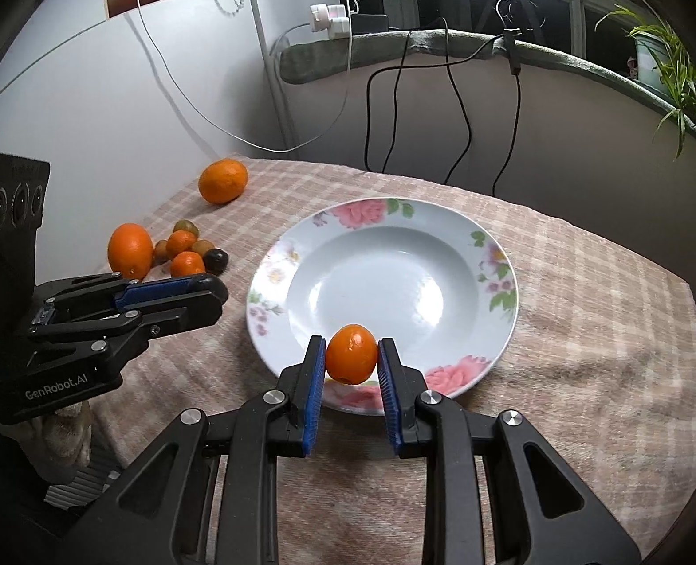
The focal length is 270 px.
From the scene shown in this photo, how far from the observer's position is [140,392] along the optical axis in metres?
0.161

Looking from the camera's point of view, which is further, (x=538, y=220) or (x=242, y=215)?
(x=242, y=215)

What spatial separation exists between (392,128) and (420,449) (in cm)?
46.9

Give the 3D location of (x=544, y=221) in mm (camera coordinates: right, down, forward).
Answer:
(210, -64, 233)

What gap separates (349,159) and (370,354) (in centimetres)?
48.3

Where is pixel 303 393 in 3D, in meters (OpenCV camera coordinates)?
(-0.014, 0.036, 0.082)

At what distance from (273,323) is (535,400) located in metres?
0.174

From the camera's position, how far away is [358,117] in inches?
17.02

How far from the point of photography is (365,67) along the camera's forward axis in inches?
13.82

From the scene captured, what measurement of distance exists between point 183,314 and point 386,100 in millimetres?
437

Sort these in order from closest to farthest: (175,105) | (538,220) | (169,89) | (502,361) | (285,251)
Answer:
1. (502,361)
2. (285,251)
3. (538,220)
4. (169,89)
5. (175,105)

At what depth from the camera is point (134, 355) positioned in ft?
0.286

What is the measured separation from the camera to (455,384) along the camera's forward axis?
12.0 cm

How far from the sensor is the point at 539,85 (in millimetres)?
223

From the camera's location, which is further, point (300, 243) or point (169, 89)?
point (169, 89)

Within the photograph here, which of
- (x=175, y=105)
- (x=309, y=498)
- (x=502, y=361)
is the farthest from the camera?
(x=175, y=105)

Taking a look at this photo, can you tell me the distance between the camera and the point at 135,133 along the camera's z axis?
0.302 meters

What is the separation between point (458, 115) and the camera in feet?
1.096

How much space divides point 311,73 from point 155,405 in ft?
1.832

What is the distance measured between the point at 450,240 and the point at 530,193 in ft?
0.899

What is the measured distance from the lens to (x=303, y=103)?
1.556ft

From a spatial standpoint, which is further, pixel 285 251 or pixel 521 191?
pixel 521 191

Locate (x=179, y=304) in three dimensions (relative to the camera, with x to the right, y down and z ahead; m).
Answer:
(-0.083, 0.011, 0.116)
